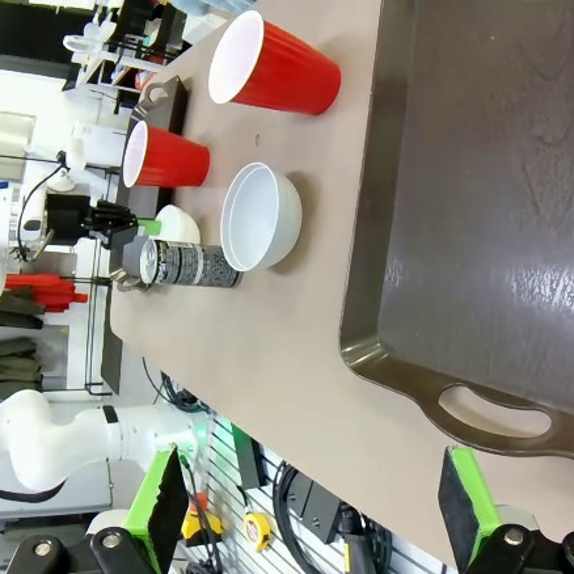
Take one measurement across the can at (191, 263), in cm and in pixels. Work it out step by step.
Actual span ~ 4.7 cm
Endpoints: (190, 284), (192, 244)
Span in pixels = sqrt((192 - 190)**2 + (284 - 244)**2) = 40 px
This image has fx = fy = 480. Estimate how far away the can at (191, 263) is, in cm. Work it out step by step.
Distance from the camera = focal length * actual span / span in pixels = 480 * 4.7 / 40 = 56.4 cm
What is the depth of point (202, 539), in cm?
88.8
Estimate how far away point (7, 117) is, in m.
3.147
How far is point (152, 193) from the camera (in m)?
0.860
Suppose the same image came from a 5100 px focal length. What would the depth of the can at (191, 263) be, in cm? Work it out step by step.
Distance from the camera = focal length * actual span / span in pixels = 5100 * 4.7 / 40 = 599.2 cm
